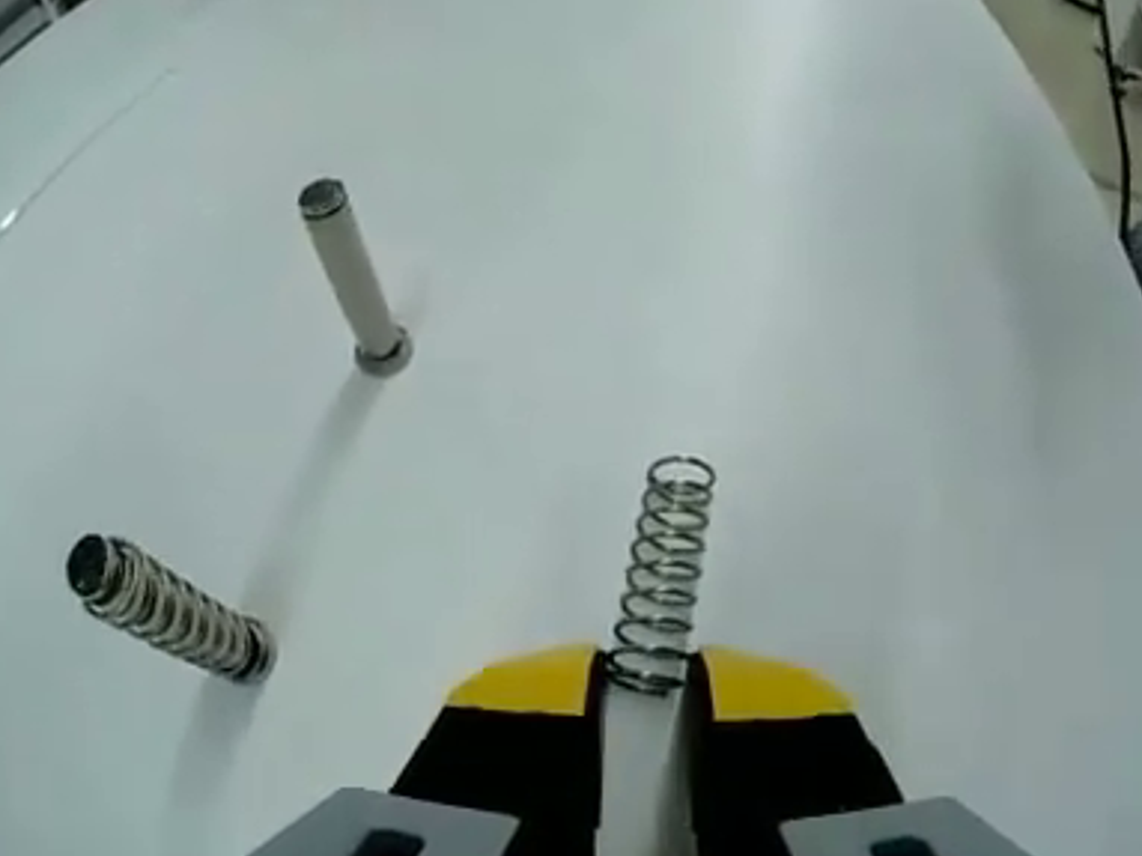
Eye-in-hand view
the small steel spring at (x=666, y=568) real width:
15 mm
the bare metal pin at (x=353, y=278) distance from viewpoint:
137 mm
